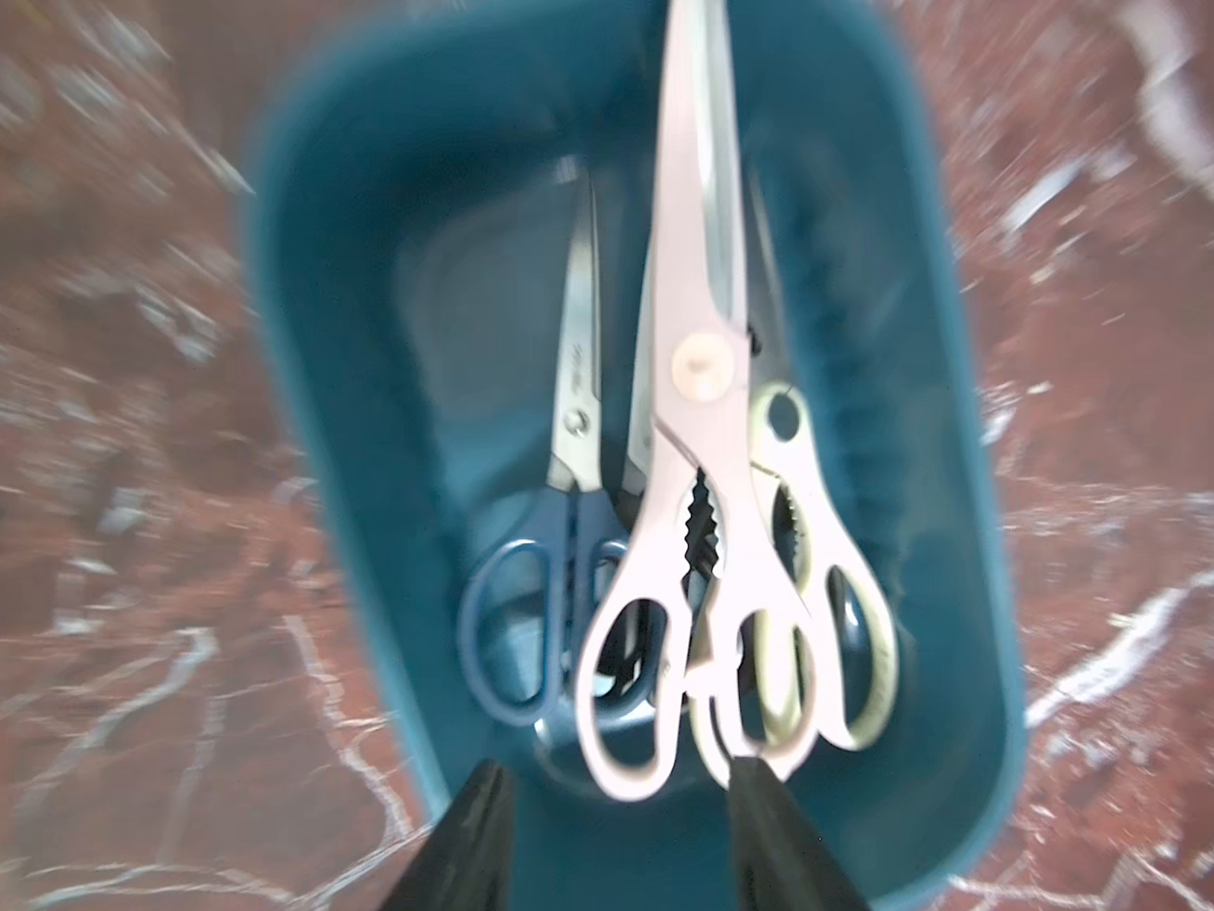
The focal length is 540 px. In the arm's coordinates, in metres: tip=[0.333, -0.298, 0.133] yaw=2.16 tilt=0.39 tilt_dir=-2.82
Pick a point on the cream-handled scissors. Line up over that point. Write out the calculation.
Cream-handled scissors: at (697, 191)
Spot straight below the gripper: (595, 632)
Error right in the picture ≈ 0.023 m
Error up in the picture ≈ 0.110 m
Picture right, in the arm's axes = (cos(yaw), sin(yaw)) = (cos(2.16), sin(2.16)) = (-0.556, 0.831)
Picture up, in the arm's axes = (-sin(yaw), cos(yaw)) = (-0.831, -0.556)
Move = error right × picture right + error up × picture up = 0.023 × (-0.556, 0.831) + 0.110 × (-0.831, -0.556) = (-0.104, -0.042) m
New position = tip + move = (0.333, -0.298) + (-0.104, -0.042) = (0.229, -0.340) m
Distance to move = √((-0.104)² + (-0.042)²) = 0.112 m
Lined up before moving (within 0.02 m)? 0.112 ≥ 0.02, so no
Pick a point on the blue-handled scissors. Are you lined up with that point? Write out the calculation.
Blue-handled scissors: at (569, 527)
Spot straight below the gripper: (595, 632)
Error right in the picture ≈ -0.007 m
Error up in the picture ≈ 0.027 m
Picture right, in the arm's axes = (cos(yaw), sin(yaw)) = (cos(2.16), sin(2.16)) = (-0.556, 0.831)
Picture up, in the arm's axes = (-sin(yaw), cos(yaw)) = (-0.831, -0.556)
Move = error right × picture right + error up × picture up = -0.007 × (-0.556, 0.831) + 0.027 × (-0.831, -0.556) = (-0.019, -0.021) m
New position = tip + move = (0.333, -0.298) + (-0.019, -0.021) = (0.314, -0.319) m
Distance to move = √((-0.019)² + (-0.021)²) = 0.028 m
Lined up (within 0.02 m)? 0.028 ≥ 0.02, so no
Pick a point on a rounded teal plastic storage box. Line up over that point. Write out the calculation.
Rounded teal plastic storage box: at (409, 214)
Spot straight below the gripper: (595, 632)
Error right in the picture ≈ -0.057 m
Error up in the picture ≈ 0.121 m
Picture right, in the arm's axes = (cos(yaw), sin(yaw)) = (cos(2.16), sin(2.16)) = (-0.556, 0.831)
Picture up, in the arm's axes = (-sin(yaw), cos(yaw)) = (-0.831, -0.556)
Move = error right × picture right + error up × picture up = -0.057 × (-0.556, 0.831) + 0.121 × (-0.831, -0.556) = (-0.069, -0.115) m
New position = tip + move = (0.333, -0.298) + (-0.069, -0.115) = (0.264, -0.413) m
Distance to move = √((-0.069)² + (-0.115)²) = 0.134 m
Lined up before moving (within 0.02 m)? 0.134 ≥ 0.02, so no
